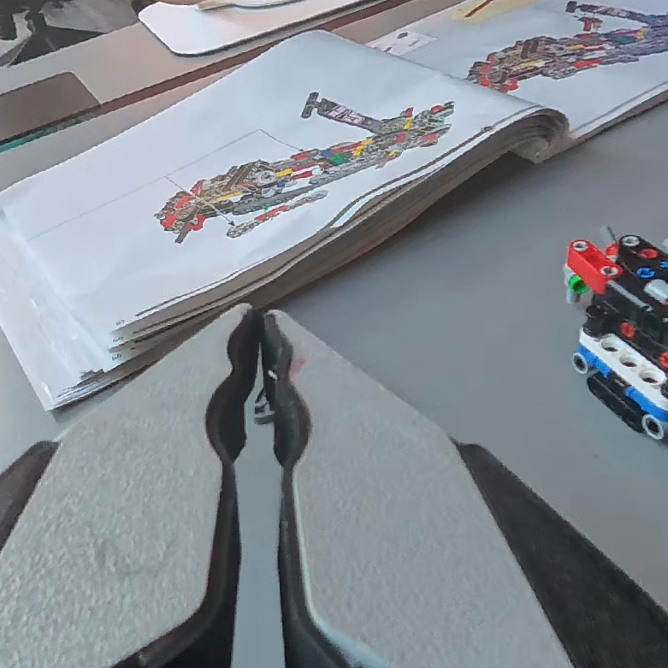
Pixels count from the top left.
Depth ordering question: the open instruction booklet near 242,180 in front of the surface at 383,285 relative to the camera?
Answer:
No.
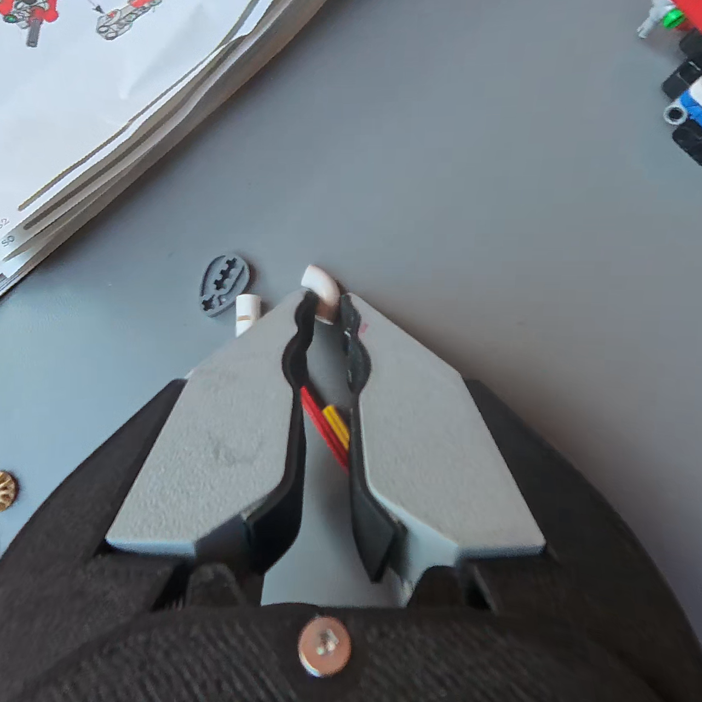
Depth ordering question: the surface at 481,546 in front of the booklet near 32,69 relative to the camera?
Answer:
Yes.
